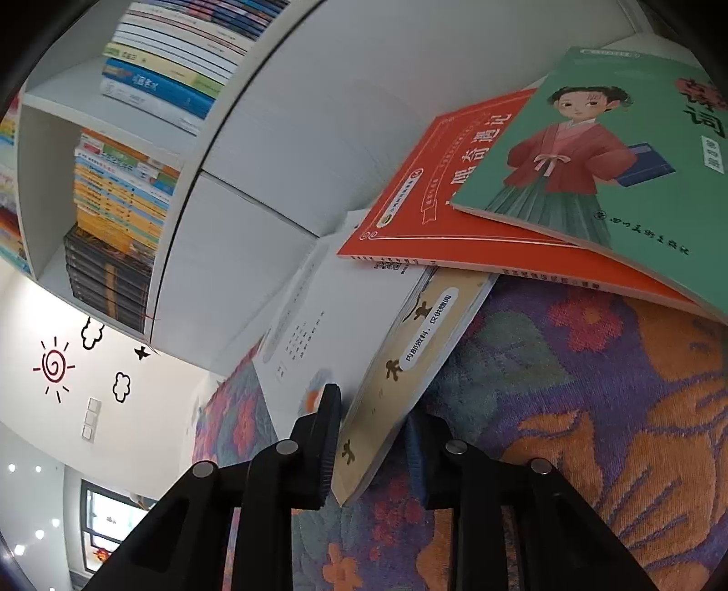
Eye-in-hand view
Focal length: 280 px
Comparing the point at 570,322 and the point at 493,244, the more distant object is the point at 493,244.
The image puts the orange-red book at 413,223 at a depth of 145mm.
The actual distance between the tan-covered book at 410,364 and the orange-red book at 413,223 is close to 78mm.
The direct distance between the white-covered book at 314,328 and the point at 188,393 works out to 1697mm.
Of the white-covered book at 314,328 and the tan-covered book at 410,364, the one with the larger depth is the white-covered book.
Out of the point at 188,393 and the point at 604,270, closest to the camera is the point at 604,270.
Seen from the camera, of the point at 298,548 and the point at 499,338 the further one is the point at 298,548.
The distance of the point at 604,270 from the point at 298,548 is about 212mm.
